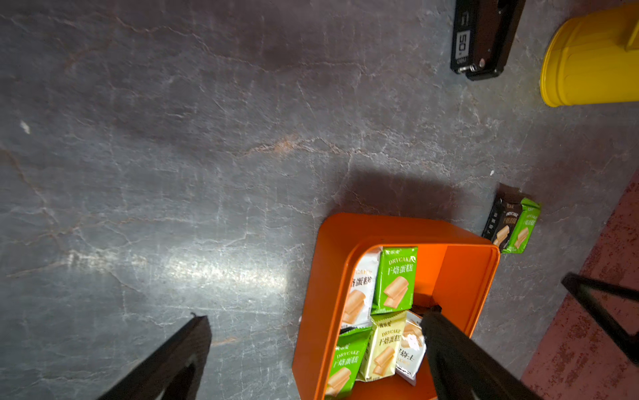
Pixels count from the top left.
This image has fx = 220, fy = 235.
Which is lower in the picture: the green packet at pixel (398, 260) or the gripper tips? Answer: In the picture, the gripper tips appear lower than the green packet at pixel (398, 260).
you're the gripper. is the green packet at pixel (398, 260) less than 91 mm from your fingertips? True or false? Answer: false
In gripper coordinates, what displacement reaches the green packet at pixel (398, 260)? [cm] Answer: The hand-frame displacement from the fingertips to the green packet at pixel (398, 260) is 7.9 cm to the right, 6.1 cm down and 10.7 cm forward.
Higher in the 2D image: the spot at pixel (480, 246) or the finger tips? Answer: In the 2D image, the spot at pixel (480, 246) appears higher than the finger tips.
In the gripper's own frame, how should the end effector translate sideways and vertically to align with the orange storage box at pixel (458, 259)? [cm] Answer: The in-plane displacement from the gripper axis to the orange storage box at pixel (458, 259) amounts to 17.2 cm to the right and 9.7 cm down.
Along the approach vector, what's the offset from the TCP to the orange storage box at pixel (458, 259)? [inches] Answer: Estimated 5.9 in.
